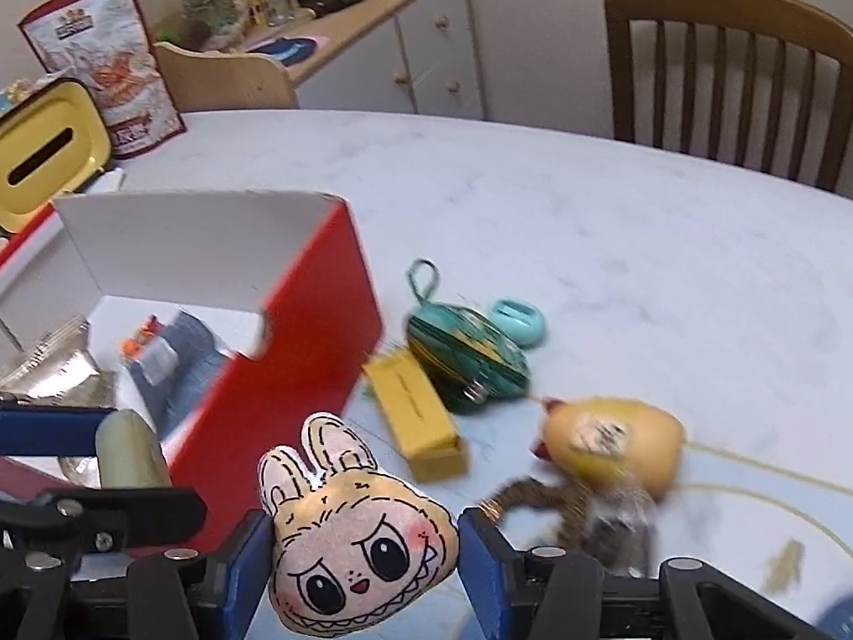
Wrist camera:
Prompt: Compared to the yellow block near <423, 430>, is the red box near <111, 270> more to the left or to the right in this photo?
Response: left

Prompt: Would the yellow block near <423, 430> turn out too wide for fingers spreading to 2 inches?
Response: no

Prompt: To reach the red box near <111, 270>, which is stationary, would the green pouch move closer to the camera or farther from the camera?
Response: farther

Prompt: i need to know: does the red snack bag near <88, 33> go farther from the camera or closer to the camera when it's moved to the yellow block near <423, 430>?
Response: closer

Prompt: For a robot that picked up the green pouch, which way would it carry it to reach the red snack bag near <88, 33>, left or right in the frame?
Response: left

Prompt: Image-space vertical direction of the red snack bag near <88, 33> relative to the green pouch: up or down?
Response: up

Prompt: To land on the red box near <111, 270>, should the yellow block near <423, 430> move up or down on screen?
Response: up

